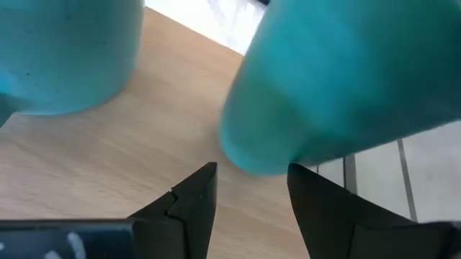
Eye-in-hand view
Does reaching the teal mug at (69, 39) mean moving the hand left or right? left
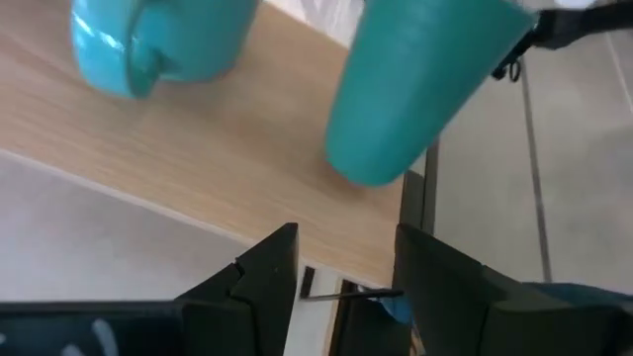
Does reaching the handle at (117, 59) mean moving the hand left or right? left
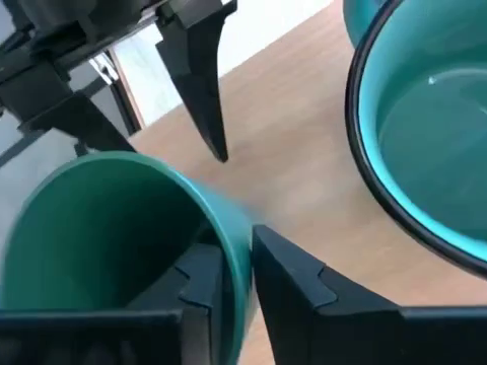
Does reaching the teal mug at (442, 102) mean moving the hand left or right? right
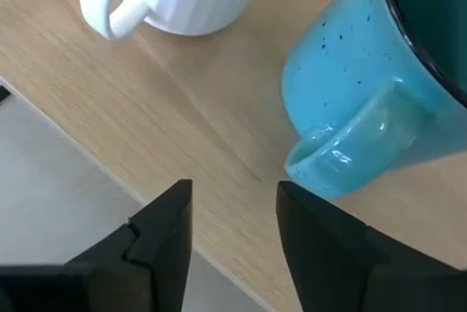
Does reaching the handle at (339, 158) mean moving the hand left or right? right
